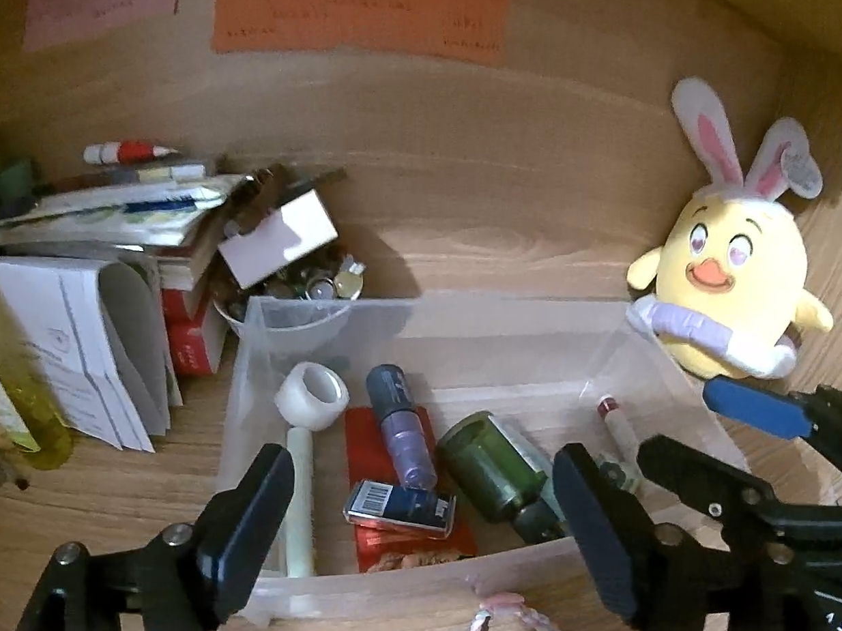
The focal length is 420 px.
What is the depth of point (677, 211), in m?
0.367
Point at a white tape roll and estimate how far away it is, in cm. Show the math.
Position in the image: (312, 396)
Edge pixels: (284, 380), (338, 416)
Apparent size = sqrt((338 - 284)**2 + (416 - 380)**2) = 65 px
Actual size ~ 3.7 cm
Depth = focal length * actual size / apparent size = 420 * 3.7 / 65 = 23.9 cm
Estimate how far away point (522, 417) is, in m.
0.286
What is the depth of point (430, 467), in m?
0.212
